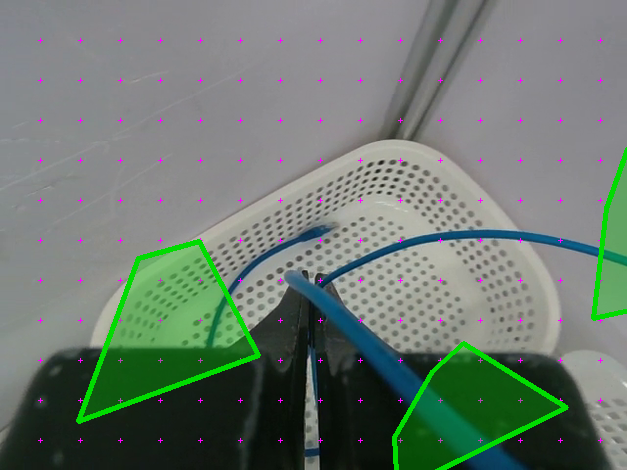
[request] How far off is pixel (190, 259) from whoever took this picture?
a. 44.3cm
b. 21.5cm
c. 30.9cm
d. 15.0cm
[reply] c
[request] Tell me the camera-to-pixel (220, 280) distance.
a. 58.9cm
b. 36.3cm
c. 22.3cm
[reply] b
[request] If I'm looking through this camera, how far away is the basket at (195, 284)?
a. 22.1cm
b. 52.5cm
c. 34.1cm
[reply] c
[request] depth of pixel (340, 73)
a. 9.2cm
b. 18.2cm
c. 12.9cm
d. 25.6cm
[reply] d
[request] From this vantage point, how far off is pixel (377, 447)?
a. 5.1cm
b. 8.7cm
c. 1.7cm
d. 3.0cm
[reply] d
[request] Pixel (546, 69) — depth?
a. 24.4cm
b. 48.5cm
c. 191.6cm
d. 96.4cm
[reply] a
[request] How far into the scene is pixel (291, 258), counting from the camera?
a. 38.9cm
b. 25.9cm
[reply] a
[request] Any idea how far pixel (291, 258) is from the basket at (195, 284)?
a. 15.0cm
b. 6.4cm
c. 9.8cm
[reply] c
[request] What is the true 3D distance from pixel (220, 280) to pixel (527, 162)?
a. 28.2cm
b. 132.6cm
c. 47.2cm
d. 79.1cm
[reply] a
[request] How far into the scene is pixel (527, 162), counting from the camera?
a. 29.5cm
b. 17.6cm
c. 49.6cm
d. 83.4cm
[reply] a
